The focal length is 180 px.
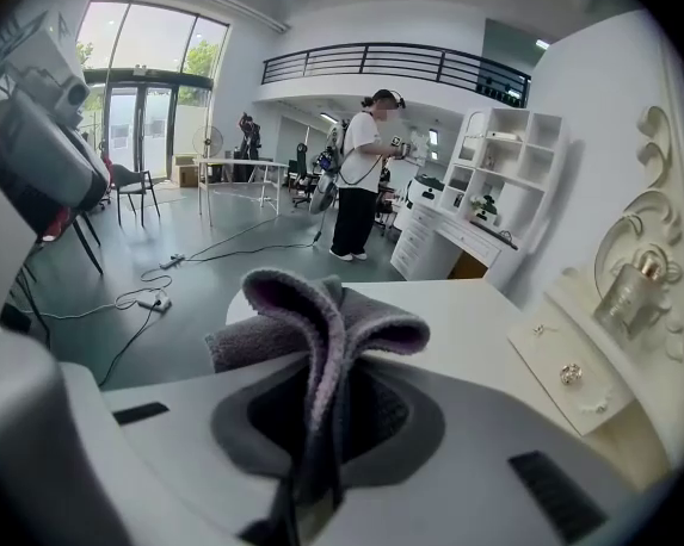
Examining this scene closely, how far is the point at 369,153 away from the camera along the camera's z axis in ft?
4.052

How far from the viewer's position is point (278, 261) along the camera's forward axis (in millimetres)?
1597

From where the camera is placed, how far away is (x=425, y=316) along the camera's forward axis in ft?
0.648

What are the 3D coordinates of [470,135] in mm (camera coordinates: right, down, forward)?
(1311, -1350, 1305)

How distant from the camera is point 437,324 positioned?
0.190 m

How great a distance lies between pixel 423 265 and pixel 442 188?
120.3cm

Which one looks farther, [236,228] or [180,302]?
[236,228]

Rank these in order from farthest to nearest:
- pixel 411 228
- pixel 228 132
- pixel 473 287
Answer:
pixel 228 132, pixel 411 228, pixel 473 287

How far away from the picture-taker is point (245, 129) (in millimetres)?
2708

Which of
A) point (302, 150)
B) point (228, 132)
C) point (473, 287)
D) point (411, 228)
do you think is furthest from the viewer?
point (228, 132)

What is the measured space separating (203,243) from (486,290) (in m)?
2.073

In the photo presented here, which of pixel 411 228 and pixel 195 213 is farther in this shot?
pixel 195 213

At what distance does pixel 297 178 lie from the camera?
9.524ft

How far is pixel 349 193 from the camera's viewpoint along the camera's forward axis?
4.848ft

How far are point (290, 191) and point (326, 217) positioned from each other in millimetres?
1861

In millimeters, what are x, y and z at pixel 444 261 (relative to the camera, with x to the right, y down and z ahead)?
(1107, -115, 1806)

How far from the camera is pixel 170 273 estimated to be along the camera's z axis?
3.439ft

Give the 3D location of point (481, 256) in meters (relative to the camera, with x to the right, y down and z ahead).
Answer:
(0.984, -0.104, 1.097)

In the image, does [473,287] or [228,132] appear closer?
[473,287]

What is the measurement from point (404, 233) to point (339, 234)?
693 mm

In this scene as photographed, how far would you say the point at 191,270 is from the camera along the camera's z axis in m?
1.168

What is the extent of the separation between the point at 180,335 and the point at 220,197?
3.037 meters

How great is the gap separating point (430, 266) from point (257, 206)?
8.967 feet
